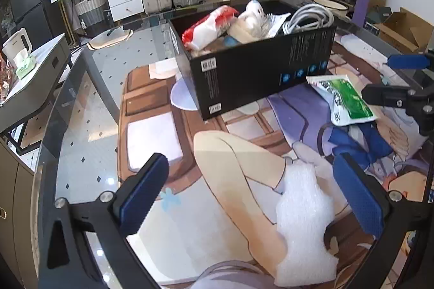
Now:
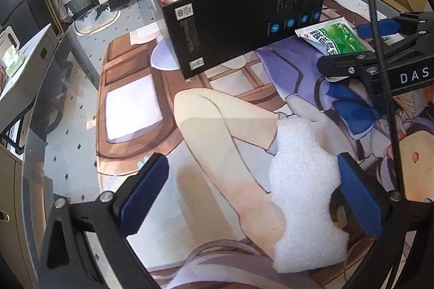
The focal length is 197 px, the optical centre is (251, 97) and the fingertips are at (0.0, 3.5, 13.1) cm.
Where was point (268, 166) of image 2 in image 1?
[275, 203]
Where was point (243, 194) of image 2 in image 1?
[253, 225]
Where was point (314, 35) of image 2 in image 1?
[323, 84]
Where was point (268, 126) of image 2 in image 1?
[277, 168]
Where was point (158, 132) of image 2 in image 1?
[179, 167]
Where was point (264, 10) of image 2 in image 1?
[277, 62]
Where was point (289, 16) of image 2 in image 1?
[299, 67]
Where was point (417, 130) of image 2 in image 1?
[408, 171]
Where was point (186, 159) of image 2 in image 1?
[205, 193]
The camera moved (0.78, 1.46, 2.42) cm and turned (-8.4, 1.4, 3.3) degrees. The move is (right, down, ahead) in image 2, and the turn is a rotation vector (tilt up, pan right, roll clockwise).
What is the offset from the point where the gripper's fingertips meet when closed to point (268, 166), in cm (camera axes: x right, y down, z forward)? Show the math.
Match in image 1: (275, 203)
Lens distortion: too large to triangulate
Estimated depth ~ 12.3 cm
Right of the camera ~ 1.1 cm
Down from the camera ~ 4.6 cm
Offset = (right, down, depth) - fingertips = (1.1, 4.6, 12.3) - (0.0, 3.5, 13.1) = (1.1, 1.1, -0.8) cm
Between the fingers? yes
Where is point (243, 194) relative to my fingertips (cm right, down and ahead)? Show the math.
Match in image 1: (253, 225)
Lens distortion: too large to triangulate
Estimated depth ~ 11.1 cm
Right of the camera ~ -0.5 cm
Down from the camera ~ 6.0 cm
Offset = (right, down, depth) - fingertips = (-0.5, 6.0, 11.1) - (0.0, 3.5, 13.1) = (-0.5, 2.5, -2.0) cm
Between the fingers? no
